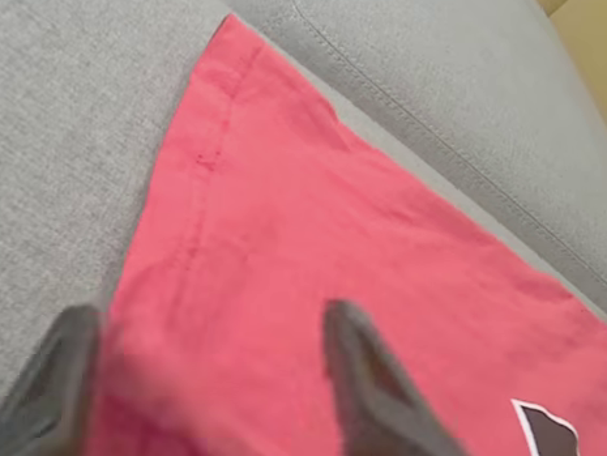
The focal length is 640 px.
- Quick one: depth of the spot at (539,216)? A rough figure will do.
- 57cm.
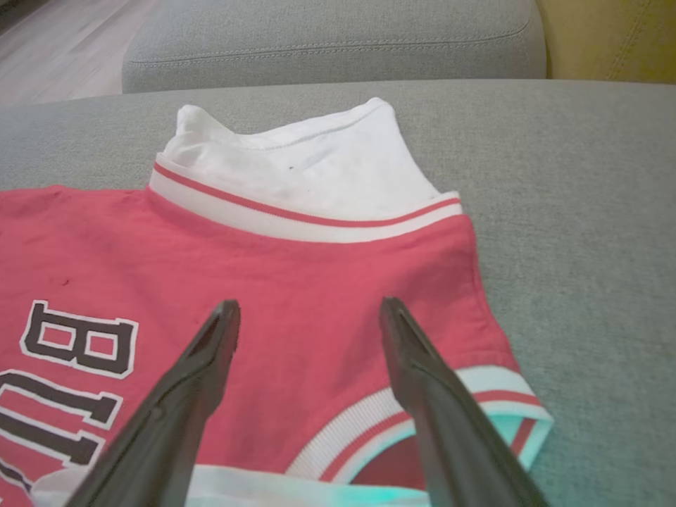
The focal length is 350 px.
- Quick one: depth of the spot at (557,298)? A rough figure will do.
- 14cm.
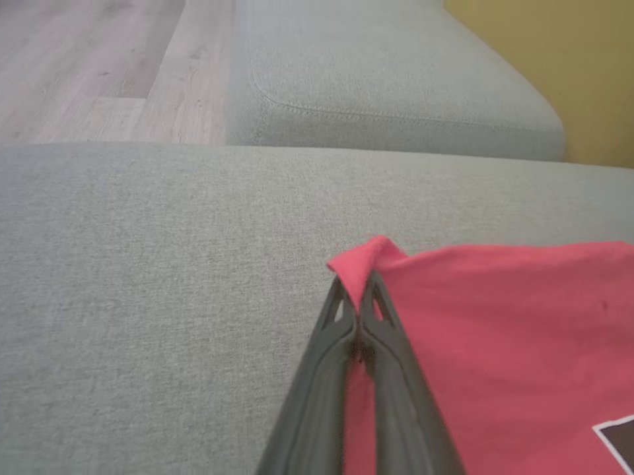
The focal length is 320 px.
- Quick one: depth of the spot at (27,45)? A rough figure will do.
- 115cm.
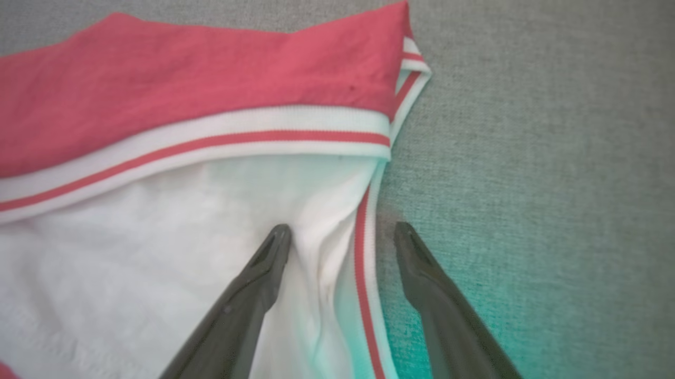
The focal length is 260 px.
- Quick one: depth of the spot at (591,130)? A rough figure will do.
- 10cm.
